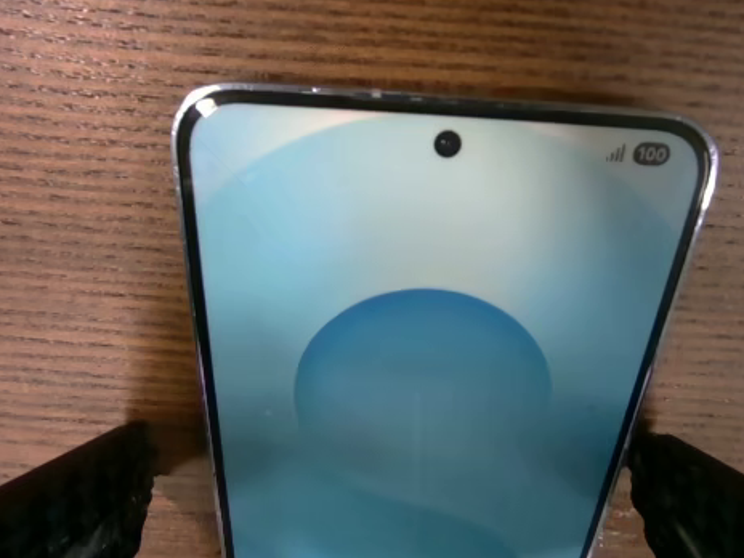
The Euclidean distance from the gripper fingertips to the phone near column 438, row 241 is 4 centimeters.
